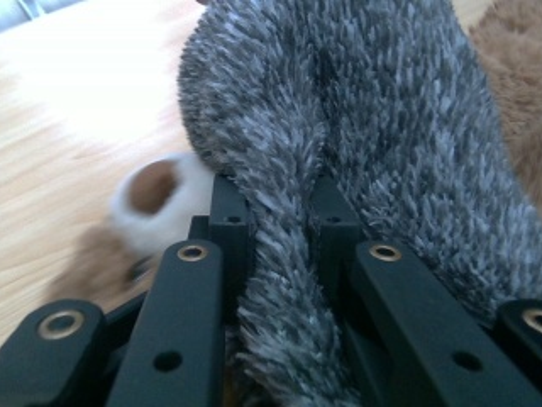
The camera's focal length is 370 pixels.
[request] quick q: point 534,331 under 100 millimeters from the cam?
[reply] Yes
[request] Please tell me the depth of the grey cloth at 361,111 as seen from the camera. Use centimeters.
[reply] About 11.5 centimeters
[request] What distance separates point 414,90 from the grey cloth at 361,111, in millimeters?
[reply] About 15 millimeters
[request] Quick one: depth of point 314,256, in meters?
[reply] About 0.089 meters
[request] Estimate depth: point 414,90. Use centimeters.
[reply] About 10.7 centimeters
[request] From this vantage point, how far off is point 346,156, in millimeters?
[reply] About 116 millimeters
